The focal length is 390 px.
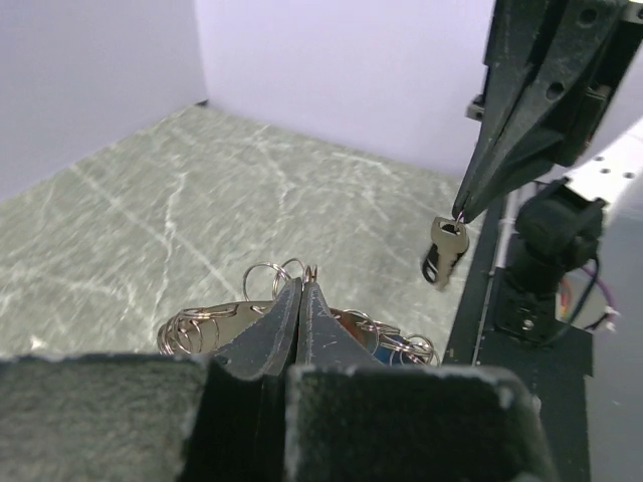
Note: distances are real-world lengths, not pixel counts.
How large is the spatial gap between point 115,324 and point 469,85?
2.187ft

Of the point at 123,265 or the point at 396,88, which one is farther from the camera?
the point at 396,88

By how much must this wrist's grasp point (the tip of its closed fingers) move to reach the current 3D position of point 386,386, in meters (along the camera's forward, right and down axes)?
(-0.117, 0.011, -0.006)

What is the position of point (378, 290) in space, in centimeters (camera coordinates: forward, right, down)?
(52.2, 7.7, 6.3)

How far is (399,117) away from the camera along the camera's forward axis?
77.7cm

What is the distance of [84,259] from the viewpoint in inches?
21.23

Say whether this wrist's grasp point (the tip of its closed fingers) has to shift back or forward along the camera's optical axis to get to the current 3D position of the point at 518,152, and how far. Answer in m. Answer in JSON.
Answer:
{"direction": "forward", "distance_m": 0.069}

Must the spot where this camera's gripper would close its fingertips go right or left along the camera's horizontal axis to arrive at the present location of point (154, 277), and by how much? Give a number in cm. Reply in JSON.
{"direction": "left", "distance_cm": 21.4}

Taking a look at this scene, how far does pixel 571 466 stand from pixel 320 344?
410mm

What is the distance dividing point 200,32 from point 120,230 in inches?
20.58

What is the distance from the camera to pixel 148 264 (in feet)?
1.762

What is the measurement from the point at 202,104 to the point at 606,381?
0.941 meters

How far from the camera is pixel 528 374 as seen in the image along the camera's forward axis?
1.426 feet

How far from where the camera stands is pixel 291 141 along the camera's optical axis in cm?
81.4

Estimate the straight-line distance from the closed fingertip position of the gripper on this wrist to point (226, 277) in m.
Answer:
0.397

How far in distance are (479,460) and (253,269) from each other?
52.2 cm

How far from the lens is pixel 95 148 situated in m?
0.752

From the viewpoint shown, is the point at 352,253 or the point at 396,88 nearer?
the point at 352,253

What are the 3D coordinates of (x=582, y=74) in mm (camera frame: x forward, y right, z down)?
(195, 132, -85)

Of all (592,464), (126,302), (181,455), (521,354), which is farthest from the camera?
(126,302)

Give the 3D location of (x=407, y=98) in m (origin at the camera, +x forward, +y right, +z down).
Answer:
(0.747, 0.166, -0.276)

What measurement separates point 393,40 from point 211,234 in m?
0.468

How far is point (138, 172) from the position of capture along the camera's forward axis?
2.308 feet

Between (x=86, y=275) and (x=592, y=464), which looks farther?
(x=86, y=275)

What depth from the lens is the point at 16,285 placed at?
19.65 inches

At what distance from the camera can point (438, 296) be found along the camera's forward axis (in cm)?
52.0

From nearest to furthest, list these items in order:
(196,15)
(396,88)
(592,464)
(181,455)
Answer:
(181,455), (592,464), (396,88), (196,15)
